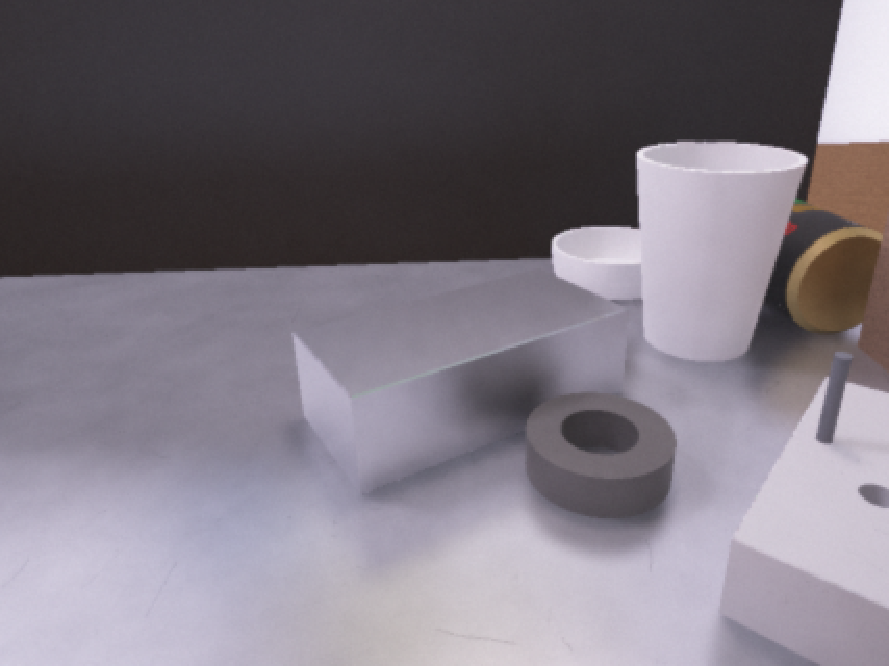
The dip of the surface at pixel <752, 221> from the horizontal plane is 83°.
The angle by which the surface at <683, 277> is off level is 83°.
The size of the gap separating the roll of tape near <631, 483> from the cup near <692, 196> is 3.3 inches.
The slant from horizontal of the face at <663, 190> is 83°.
